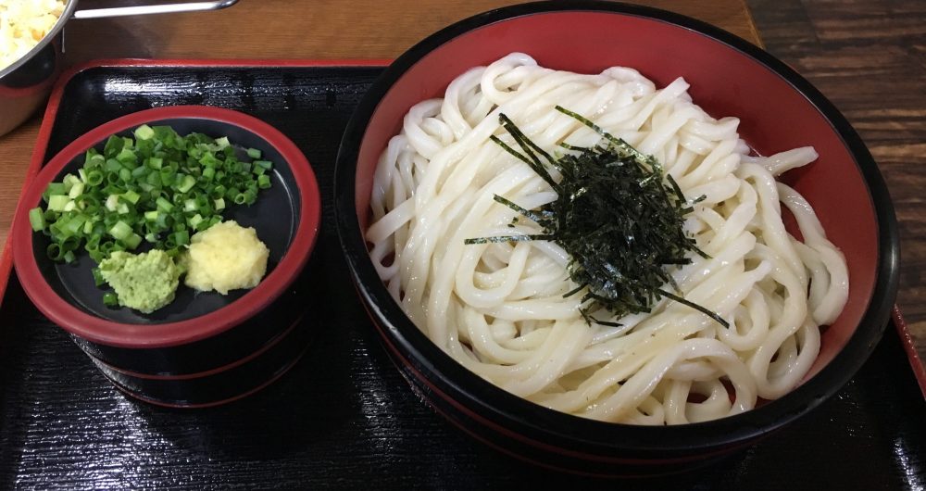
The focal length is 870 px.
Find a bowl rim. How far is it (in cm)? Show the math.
Position in the image: (181, 327)
Endpoints: (19, 280), (319, 196)
Size in pixels = √((319 − 19)² + (280 − 196)²) = 312 px
Actual size ≈ 11.5 cm
Distance from the camera = focal length × actual size ÷ size in pixels = 870 × 11.5 ÷ 312 = 32.1 cm
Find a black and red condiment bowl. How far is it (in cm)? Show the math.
Position in the image: (194, 320)
Endpoints: (72, 336), (319, 211)
Size in pixels = √((319 − 72)² + (336 − 211)²) = 277 px
Actual size ≈ 10.4 cm
Distance from the camera = focal length × actual size ÷ size in pixels = 870 × 10.4 ÷ 277 = 32.7 cm
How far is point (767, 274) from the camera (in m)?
0.344
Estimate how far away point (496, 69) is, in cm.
38.9
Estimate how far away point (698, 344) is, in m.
0.319
